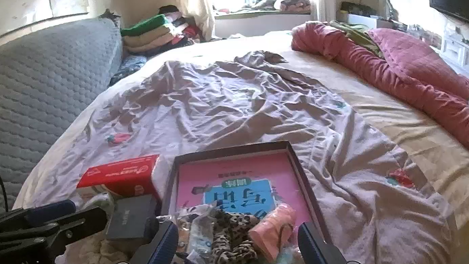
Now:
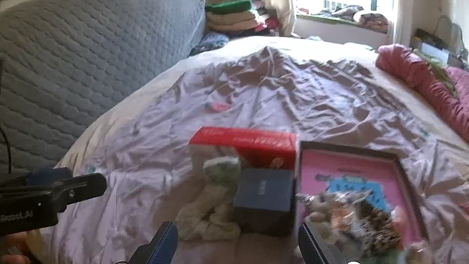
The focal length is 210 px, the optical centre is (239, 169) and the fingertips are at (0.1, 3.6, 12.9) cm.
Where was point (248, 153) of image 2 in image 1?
[114, 186]
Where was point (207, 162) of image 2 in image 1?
[87, 202]
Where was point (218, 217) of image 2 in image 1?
[104, 250]
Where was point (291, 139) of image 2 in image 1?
[151, 162]
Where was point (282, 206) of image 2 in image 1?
[139, 232]
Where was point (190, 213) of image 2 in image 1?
[88, 249]
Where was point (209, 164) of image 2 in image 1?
[88, 204]
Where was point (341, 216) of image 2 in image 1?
[180, 236]
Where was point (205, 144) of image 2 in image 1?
[85, 186]
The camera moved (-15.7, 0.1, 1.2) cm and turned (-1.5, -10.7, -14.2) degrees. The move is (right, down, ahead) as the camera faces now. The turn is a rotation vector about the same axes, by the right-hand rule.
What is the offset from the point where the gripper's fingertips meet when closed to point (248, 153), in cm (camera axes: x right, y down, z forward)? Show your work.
Same point in image 1: (114, 186)
Lens distortion: too large to triangulate
Depth by eye ~ 32.0 cm
Right of the camera = (x - centre x) * depth / focal length = (248 - 239) * 32.0 / 210 = 1.4 cm
Down from the camera = (y - centre y) * depth / focal length = (153 - 169) * 32.0 / 210 = -2.4 cm
From the fingertips = (right, down, depth) - fingertips = (1.4, -2.4, 32.0) - (0.1, 3.6, 12.9) = (1.3, -6.0, 19.1) cm
Between the fingers? no
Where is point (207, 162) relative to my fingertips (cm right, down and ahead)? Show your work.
Same point in image 1: (87, 202)
Lens distortion: too large to triangulate
Depth by eye ~ 31.4 cm
Right of the camera = (x - centre x) * depth / focal length = (207 - 239) * 31.4 / 210 = -4.8 cm
Down from the camera = (y - centre y) * depth / focal length = (162 - 169) * 31.4 / 210 = -1.0 cm
From the fingertips = (right, down, depth) - fingertips = (-4.8, -1.0, 31.4) - (0.1, 3.6, 12.9) = (-4.9, -4.6, 18.5) cm
Between the fingers? no
